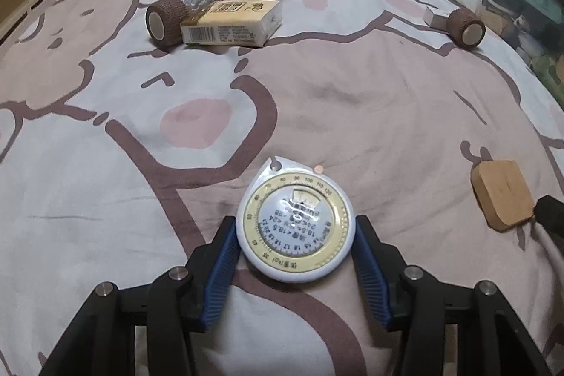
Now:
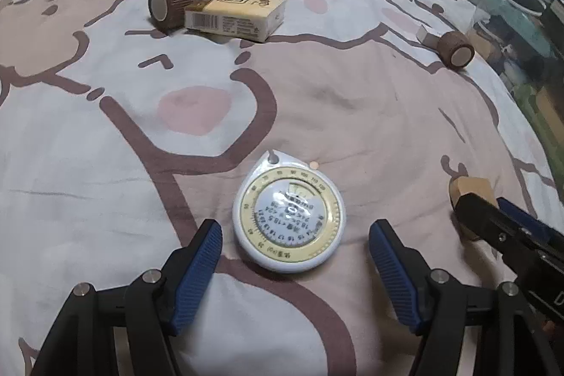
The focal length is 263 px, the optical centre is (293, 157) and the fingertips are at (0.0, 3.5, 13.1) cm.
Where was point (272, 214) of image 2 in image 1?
[276, 223]
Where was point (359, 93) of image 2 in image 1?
[365, 86]
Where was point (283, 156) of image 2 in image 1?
[286, 161]
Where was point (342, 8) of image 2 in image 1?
[342, 1]
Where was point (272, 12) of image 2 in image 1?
[266, 15]
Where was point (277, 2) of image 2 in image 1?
[271, 5]
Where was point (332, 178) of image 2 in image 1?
[339, 181]
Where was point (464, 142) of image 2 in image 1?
[485, 124]
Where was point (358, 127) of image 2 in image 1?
[366, 123]
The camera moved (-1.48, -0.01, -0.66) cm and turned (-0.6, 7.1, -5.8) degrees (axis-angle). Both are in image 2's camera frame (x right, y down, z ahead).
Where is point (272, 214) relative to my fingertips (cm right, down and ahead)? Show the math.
In image 1: (276, 223)
Lens distortion: small
Corrected for the turn = (276, 223) rotated by (0.6, -7.1, 5.8) degrees = (236, 217)
Disparity in x = 236 - 272 = -36 px
Pixels from centre = 236 - 293 = -57 px
Depth = (focal length * move right - pixels from centre * move ahead) / disparity = (263 * (-1.48) - (-57) * (-0.66)) / (-36) = (-389.24 - 37.62) / (-36) = -426.86 / (-36) = 11.9 cm
Right of the camera = (x - centre x) * depth / focal length = (272 - 293) * 11.9 / 263 = -1.0 cm
Down from the camera = (y - centre y) * depth / focal length = (214 - 157) * 11.9 / 263 = 2.6 cm
From the fingertips = (right, down, depth) - fingertips = (-1.0, 2.6, 11.9) - (0.0, 3.5, 13.1) = (-1.0, -0.9, -1.2) cm
Between the fingers? maybe
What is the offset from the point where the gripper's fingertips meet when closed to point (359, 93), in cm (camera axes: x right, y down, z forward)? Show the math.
In image 1: (365, 86)
Lens distortion: small
Corrected for the turn = (365, 86) rotated by (0.6, -7.1, 5.8) degrees = (338, 91)
Disparity in x = 338 - 359 = -21 px
Pixels from centre = 338 - 293 = 45 px
Depth = (focal length * move right - pixels from centre * move ahead) / disparity = (263 * (-1.48) - 45 * (-0.66)) / (-21) = (-389.24 - (-29.7)) / (-21) = -359.54 / (-21) = 17.1 cm
Right of the camera ≈ 4.5 cm
Down from the camera ≈ -4.4 cm
From the fingertips = (right, down, depth) - fingertips = (4.5, -4.4, 17.1) - (0.0, 3.5, 13.1) = (4.5, -7.9, 4.0) cm
Between the fingers? no
